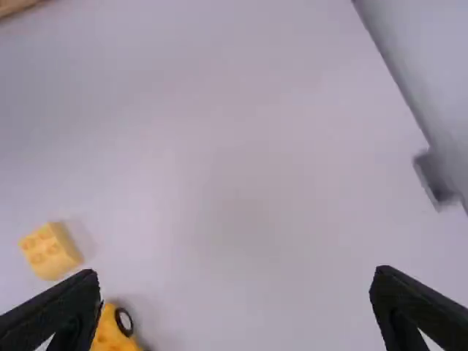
Input: the fingertips are the origin. camera axes are x forward, y left, z up. where is the yellow car, in millimeters?
Output: 151, 105, -101
